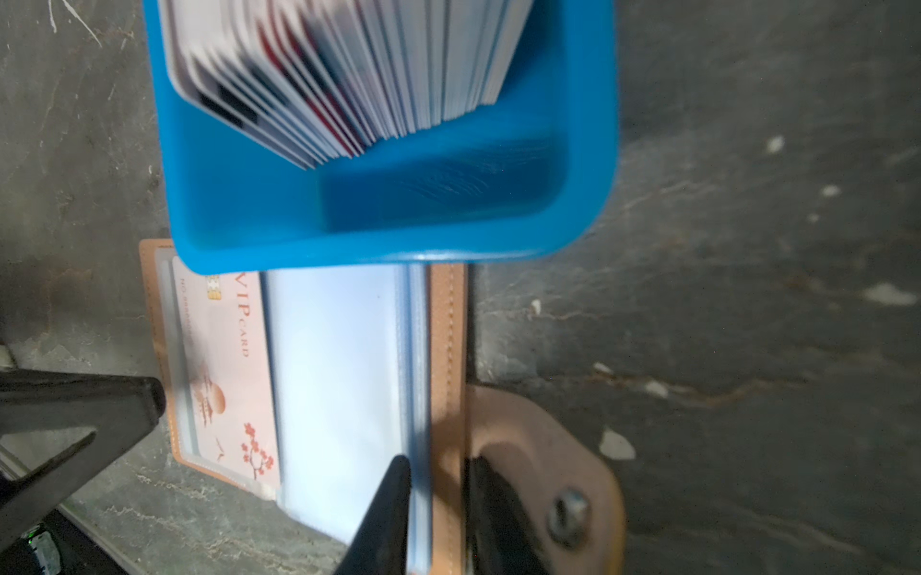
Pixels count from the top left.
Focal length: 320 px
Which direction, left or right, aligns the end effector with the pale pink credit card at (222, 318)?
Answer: For the pale pink credit card at (222, 318), it's left.
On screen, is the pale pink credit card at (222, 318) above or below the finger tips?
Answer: In the photo, the pale pink credit card at (222, 318) is above the finger tips.
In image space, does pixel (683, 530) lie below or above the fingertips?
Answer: In the picture, pixel (683, 530) is below the fingertips.
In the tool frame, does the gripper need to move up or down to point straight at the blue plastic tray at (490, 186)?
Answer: For pointing at the blue plastic tray at (490, 186), the required vertical shift in the end effector's frame is up.
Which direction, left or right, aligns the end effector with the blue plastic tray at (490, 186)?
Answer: For the blue plastic tray at (490, 186), it's right.
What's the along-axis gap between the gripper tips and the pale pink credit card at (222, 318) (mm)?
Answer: It's 46 mm.
